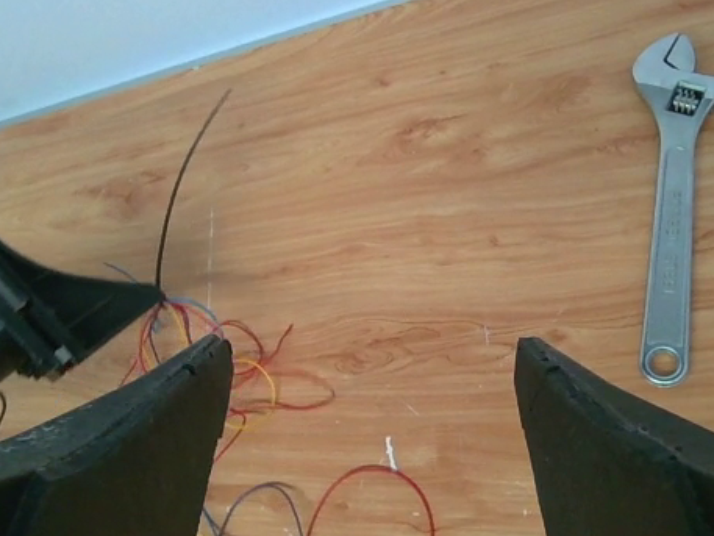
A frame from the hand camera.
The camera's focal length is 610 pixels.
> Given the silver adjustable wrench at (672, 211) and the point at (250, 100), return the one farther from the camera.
point at (250, 100)
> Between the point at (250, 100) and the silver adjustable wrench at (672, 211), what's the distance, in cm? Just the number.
40.4
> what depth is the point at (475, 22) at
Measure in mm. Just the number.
522
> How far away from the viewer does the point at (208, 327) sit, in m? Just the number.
0.520
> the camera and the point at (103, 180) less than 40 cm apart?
No.
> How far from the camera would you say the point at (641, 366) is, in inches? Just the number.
14.0
